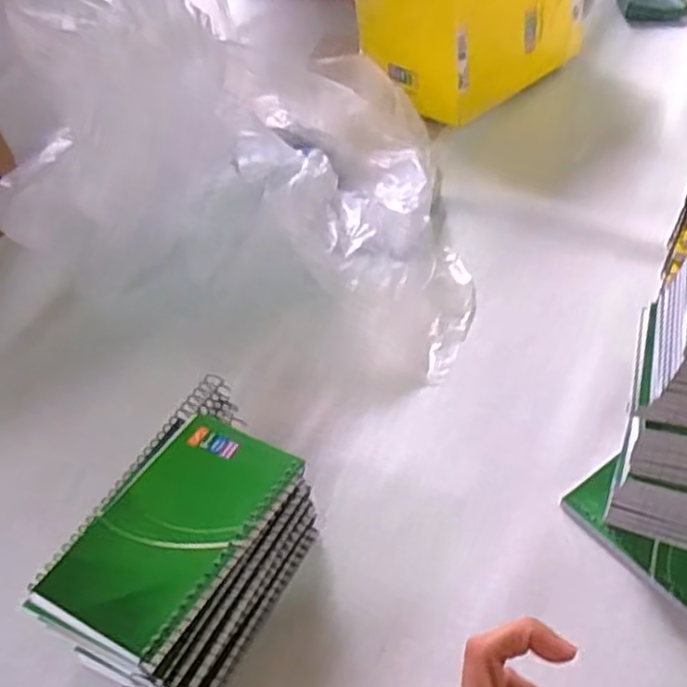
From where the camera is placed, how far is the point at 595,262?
0.580 meters

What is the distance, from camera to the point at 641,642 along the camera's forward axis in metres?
0.376

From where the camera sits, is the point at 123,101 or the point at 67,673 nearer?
the point at 67,673

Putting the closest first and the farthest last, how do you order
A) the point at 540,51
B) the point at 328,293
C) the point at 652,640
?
the point at 652,640 < the point at 328,293 < the point at 540,51

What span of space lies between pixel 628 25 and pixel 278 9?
1.524 feet

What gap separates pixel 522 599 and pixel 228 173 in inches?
14.67

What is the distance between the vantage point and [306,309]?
0.551 metres

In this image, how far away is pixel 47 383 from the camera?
0.579m

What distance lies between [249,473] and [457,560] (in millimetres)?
137

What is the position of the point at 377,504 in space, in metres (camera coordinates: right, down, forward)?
(0.023, 0.106, 0.461)

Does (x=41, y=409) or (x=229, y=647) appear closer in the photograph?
(x=229, y=647)

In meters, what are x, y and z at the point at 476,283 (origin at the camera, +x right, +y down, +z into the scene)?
(0.113, -0.050, 0.590)

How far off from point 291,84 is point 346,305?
1.108ft

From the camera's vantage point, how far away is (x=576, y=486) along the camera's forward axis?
444 mm

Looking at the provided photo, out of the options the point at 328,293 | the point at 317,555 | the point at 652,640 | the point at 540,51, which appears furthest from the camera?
the point at 540,51

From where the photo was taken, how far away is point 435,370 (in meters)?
0.535

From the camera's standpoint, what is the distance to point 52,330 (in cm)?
61.0

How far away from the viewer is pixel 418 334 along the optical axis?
551 millimetres

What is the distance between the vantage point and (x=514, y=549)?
42.8 centimetres

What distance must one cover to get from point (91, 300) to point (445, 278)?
0.289m

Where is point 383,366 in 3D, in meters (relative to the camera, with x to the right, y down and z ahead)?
(0.031, 0.018, 0.534)

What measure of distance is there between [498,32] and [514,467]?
0.475m
